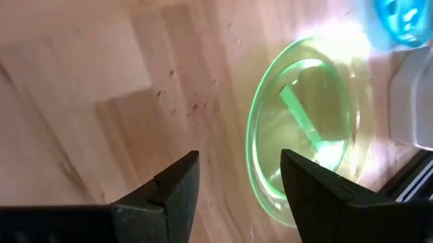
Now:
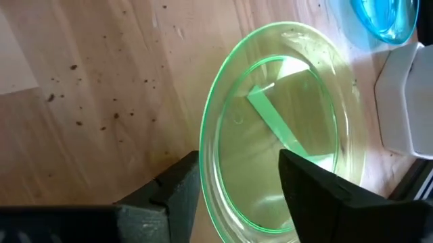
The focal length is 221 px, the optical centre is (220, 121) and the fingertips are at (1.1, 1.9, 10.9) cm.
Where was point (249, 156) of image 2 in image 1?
[278, 141]
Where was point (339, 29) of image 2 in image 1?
[364, 33]
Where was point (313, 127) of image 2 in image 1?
[329, 119]
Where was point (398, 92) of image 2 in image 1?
[408, 91]
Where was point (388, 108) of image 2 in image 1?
[398, 104]
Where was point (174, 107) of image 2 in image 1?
[231, 100]
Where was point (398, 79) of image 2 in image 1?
[409, 81]
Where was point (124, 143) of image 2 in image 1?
[199, 125]
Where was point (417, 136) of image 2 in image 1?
[421, 130]
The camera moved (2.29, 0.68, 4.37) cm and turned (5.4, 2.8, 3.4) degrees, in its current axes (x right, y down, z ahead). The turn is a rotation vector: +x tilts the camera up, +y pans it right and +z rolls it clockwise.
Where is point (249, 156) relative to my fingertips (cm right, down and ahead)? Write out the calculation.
In image 1: (278, 141)
Lens distortion: small
Corrected for the turn = (278, 141) rotated by (-5.4, -2.8, -3.4) degrees = (269, 159)
Shift in x = 269 - 249 = 20 px
Pixels from centre = 269 - 220 = 49 px
Depth = (focal length × move right - pixels from centre × move ahead) / shift = (221 × 2.29 - 49 × 4.37) / 20 = (506.09 - 214.13) / 20 = 291.96 / 20 = 14.6 cm
Right of the camera = (x - centre x) × depth / focal length = (249 - 220) × 14.6 / 221 = 1.9 cm
Down from the camera = (y - centre y) × depth / focal length = (156 - 121) × 14.6 / 221 = 2.3 cm
From the fingertips = (right, down, depth) - fingertips = (1.9, 2.3, 14.6) - (1.1, 1.9, 10.9) = (0.8, 0.4, 3.7) cm
Between the fingers? no
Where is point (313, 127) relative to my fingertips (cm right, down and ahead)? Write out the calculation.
In image 1: (329, 119)
Lens distortion: small
Corrected for the turn = (329, 119) rotated by (-5.4, -2.8, -3.4) degrees = (316, 134)
Shift in y = 134 - 127 = 7 px, too small to triangulate
Depth by eye ≈ 17.4 cm
Right of the camera = (x - centre x) × depth / focal length = (313 - 220) × 17.4 / 221 = 7.3 cm
Down from the camera = (y - centre y) × depth / focal length = (127 - 121) × 17.4 / 221 = 0.5 cm
From the fingertips = (right, down, depth) - fingertips = (7.3, 0.5, 17.4) - (1.1, 1.9, 10.9) = (6.2, -1.4, 6.5) cm
Between the fingers? no
